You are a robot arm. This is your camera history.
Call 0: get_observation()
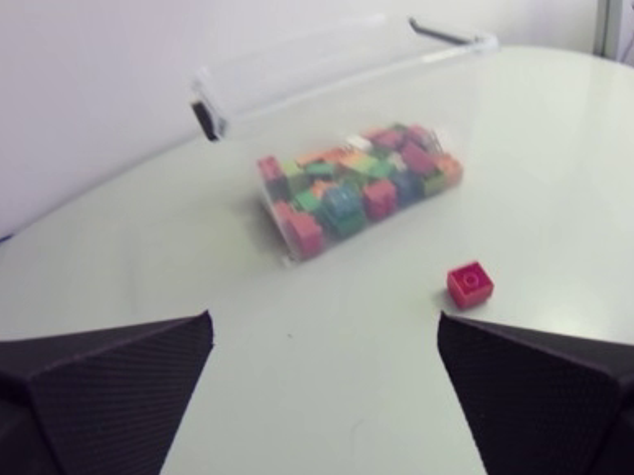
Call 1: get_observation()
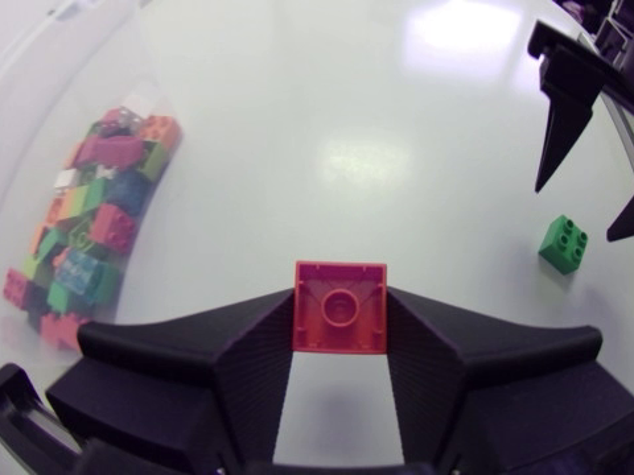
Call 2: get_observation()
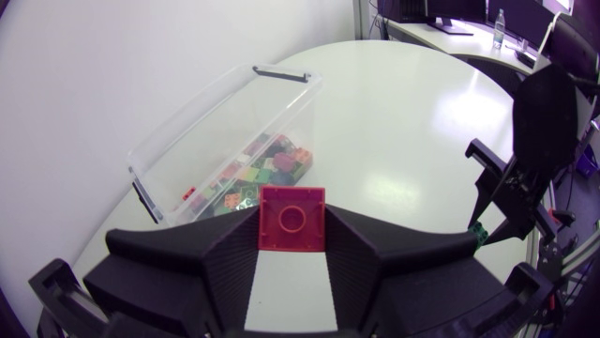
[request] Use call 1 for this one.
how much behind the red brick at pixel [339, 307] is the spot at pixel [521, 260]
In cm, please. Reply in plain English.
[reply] Roughly 7.8 cm farther from the camera.
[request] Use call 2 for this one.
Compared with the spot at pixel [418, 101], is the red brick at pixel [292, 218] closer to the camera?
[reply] yes
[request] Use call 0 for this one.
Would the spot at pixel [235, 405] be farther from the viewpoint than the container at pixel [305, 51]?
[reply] no
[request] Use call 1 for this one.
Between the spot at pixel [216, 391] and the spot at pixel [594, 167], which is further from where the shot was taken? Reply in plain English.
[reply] The spot at pixel [594, 167], it's more distant.
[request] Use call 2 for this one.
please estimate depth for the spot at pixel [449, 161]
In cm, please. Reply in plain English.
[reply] Roughly 34.6 cm from the viewpoint.
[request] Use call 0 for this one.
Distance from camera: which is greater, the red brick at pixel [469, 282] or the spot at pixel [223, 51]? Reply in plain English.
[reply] The spot at pixel [223, 51], it's more distant.
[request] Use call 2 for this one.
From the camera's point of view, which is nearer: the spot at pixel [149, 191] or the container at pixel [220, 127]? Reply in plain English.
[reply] The spot at pixel [149, 191], it seems.
